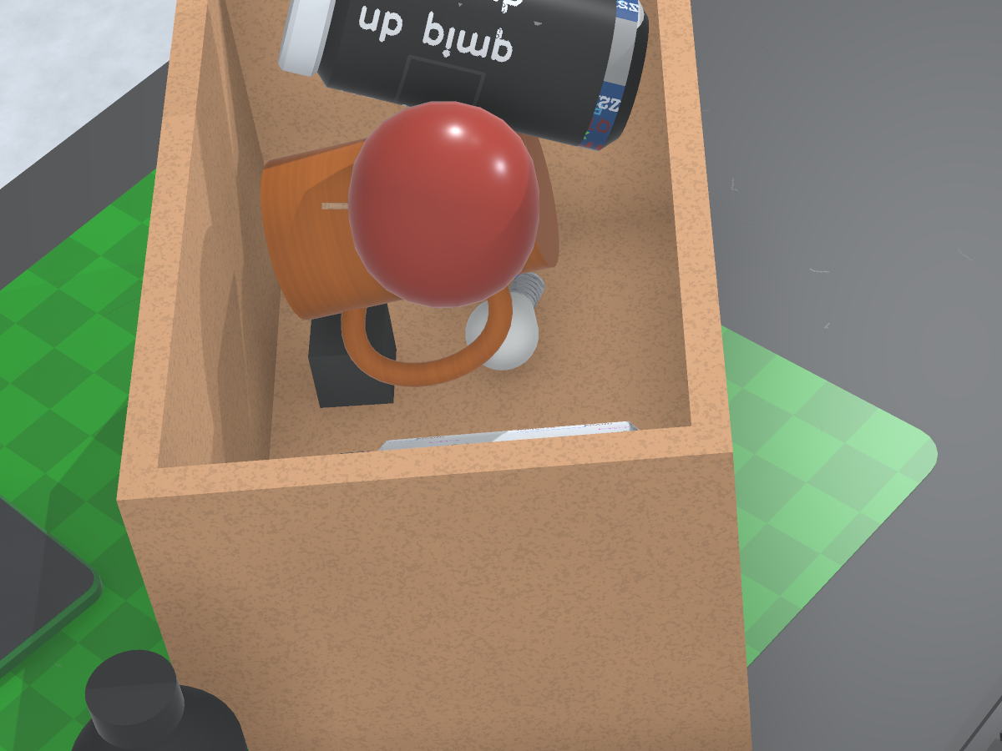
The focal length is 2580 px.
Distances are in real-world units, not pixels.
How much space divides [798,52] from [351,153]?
0.276 metres

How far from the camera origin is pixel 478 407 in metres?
1.074

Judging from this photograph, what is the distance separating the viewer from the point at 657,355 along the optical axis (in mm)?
1083

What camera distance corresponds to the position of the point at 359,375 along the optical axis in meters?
1.068

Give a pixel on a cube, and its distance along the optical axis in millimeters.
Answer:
[340, 368], 1065 millimeters

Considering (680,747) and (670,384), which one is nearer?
(680,747)

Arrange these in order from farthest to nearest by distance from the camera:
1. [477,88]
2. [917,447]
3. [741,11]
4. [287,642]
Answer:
[741,11] → [917,447] → [477,88] → [287,642]

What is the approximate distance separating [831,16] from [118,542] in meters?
0.431

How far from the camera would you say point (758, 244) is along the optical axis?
1.126 metres

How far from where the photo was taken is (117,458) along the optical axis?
1.080 metres

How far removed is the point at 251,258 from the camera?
106.4cm

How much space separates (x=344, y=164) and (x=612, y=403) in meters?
0.151

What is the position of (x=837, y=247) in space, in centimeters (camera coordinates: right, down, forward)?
(14.6, -5.6, 111.9)

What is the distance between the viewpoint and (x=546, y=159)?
1.116 m

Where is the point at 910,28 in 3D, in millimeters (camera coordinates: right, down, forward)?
(193, -163, 1213)

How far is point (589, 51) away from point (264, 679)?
0.264m

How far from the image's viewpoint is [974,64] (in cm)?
119.1
